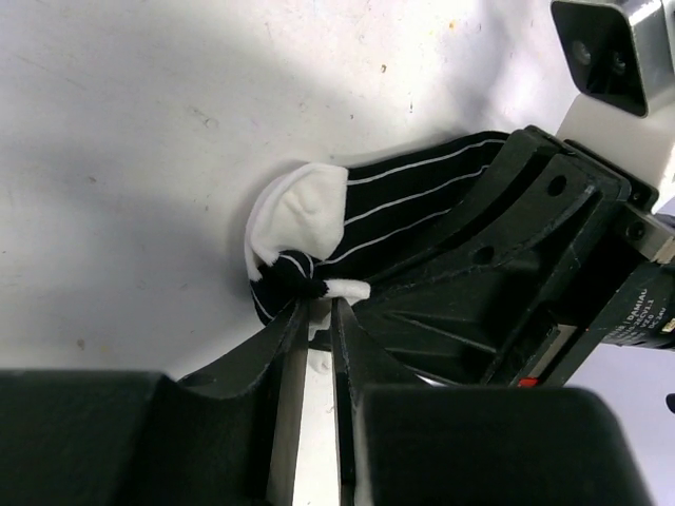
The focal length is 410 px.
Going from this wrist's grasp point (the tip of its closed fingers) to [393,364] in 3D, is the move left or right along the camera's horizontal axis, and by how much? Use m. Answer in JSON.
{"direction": "right", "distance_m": 0.018}

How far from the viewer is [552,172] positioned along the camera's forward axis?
0.14 meters

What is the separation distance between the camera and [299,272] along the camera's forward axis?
147 mm

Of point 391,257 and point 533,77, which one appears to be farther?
point 533,77

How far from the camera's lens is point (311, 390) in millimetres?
217

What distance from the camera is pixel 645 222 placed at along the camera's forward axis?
12.6cm

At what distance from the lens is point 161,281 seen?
134mm

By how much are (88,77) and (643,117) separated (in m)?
0.17

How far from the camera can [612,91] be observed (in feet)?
0.48

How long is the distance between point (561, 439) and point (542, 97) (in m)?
0.28

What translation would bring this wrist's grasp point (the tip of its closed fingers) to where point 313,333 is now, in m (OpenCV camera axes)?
(-0.003, 0.014, 0.018)

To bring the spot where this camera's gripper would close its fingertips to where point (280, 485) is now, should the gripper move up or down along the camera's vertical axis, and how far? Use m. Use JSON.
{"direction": "down", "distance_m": 0.032}

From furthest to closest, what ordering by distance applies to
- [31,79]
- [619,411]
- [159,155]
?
[619,411] → [159,155] → [31,79]

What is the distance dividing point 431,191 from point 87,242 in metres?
0.14

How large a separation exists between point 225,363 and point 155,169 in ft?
0.21

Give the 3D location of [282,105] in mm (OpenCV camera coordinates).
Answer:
(-18, -50, 137)

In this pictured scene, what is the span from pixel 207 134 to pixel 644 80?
13.7 cm

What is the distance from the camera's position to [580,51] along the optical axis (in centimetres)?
14.8

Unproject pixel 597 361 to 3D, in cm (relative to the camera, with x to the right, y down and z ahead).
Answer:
(41.1, 16.6, 64.2)

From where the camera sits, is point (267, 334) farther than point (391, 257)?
No

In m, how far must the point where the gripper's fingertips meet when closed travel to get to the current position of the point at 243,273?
0.03

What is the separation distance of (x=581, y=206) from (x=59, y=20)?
15.3cm

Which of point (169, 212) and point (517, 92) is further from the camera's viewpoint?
point (517, 92)

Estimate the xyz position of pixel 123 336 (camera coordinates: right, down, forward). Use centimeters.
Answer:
(-6.9, 2.6, 13.2)

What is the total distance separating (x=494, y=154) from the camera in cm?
20.9

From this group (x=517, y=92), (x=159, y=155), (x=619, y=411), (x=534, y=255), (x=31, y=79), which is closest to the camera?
(x=31, y=79)

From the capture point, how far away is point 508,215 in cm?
14.9
